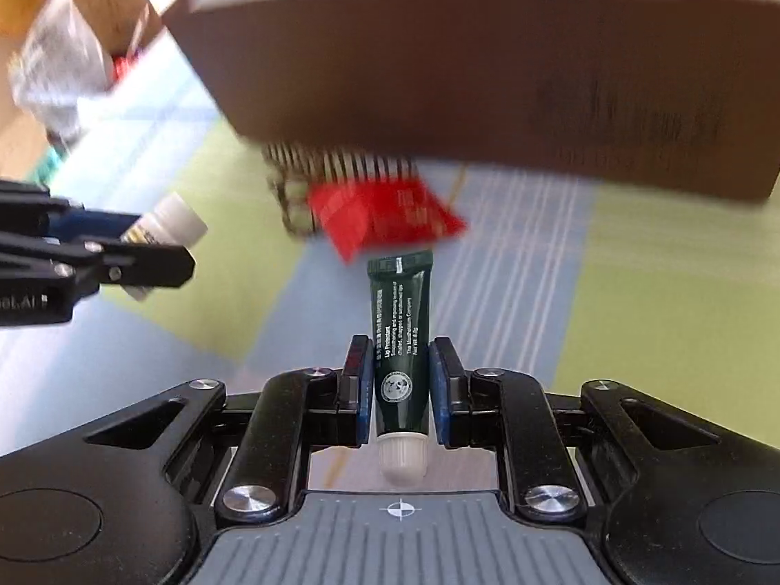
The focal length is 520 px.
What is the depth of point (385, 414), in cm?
12.3
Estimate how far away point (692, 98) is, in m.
0.178
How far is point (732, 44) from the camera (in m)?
0.149
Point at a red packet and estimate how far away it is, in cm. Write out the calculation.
Pixel: (357, 214)
Endpoints: (378, 180), (394, 245)
Span in pixels = √((394 - 378)² + (245 - 180)²) = 67 px
Physical span ≈ 3.3 cm
Distance from the camera = focal length × physical span / span in pixels = 520 × 3.3 / 67 = 25.6 cm
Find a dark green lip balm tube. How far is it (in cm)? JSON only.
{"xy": [399, 279], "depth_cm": 13.2}
